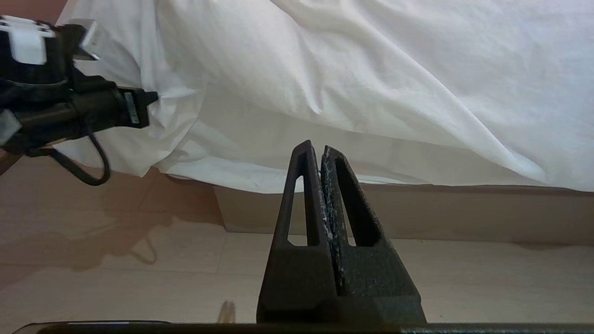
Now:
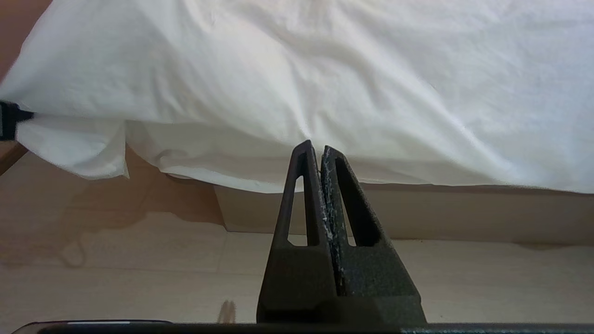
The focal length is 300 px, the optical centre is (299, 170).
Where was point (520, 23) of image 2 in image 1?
[522, 16]
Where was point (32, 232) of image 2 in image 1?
[31, 233]
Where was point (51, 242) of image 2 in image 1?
[50, 243]
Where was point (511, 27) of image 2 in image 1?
[513, 19]
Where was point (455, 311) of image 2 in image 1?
[458, 311]
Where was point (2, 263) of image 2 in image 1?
[1, 264]
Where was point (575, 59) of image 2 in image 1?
[579, 52]
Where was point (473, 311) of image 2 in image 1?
[476, 310]
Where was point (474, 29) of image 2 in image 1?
[475, 22]
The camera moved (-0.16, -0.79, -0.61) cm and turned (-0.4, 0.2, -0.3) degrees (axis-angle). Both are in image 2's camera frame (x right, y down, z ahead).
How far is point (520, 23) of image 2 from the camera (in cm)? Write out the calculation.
Same point in image 1: (522, 16)
Lens distortion: small
Without the rotation = (522, 16) rotated by (0.4, -0.2, 0.3) degrees = (522, 15)
Disparity in y = 15 - 23 = -8 px, too small to triangulate
Depth ≈ 39.9 cm
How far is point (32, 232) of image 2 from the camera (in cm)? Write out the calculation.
Same point in image 1: (31, 233)
Lens distortion: small
Without the rotation = (31, 233) rotated by (0.4, -0.2, 0.3) degrees = (29, 230)
Disparity in x = 29 - 32 = -3 px, too small to triangulate
Depth ≈ 88.0 cm
